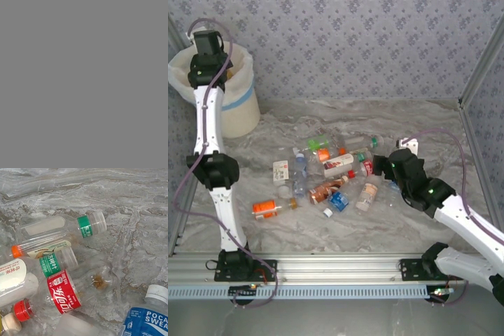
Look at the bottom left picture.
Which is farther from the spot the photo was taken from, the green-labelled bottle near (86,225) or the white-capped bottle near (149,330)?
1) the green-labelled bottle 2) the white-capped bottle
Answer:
1)
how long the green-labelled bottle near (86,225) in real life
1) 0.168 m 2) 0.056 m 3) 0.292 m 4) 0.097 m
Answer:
1)
